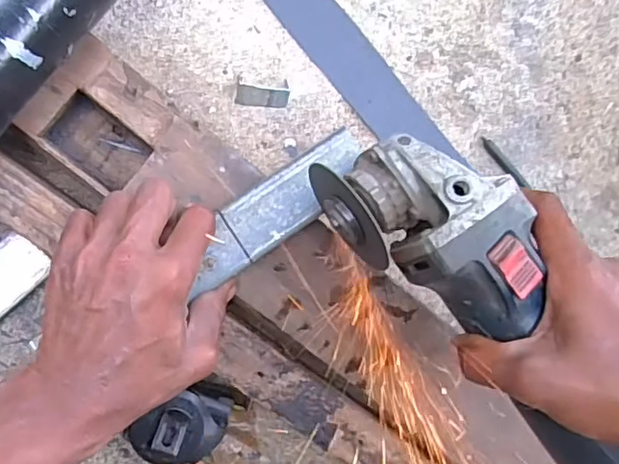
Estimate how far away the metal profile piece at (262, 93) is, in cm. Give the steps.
Edge pixels: (235, 90), (290, 96)
Physical span ≈ 4.1 cm
Span in pixels = √((290 − 235)² + (96 − 90)²) = 55 px
Focal length ≈ 570 px
Distance = focal length × physical span / span in pixels = 570 × 4.1 / 55 = 42.5 cm
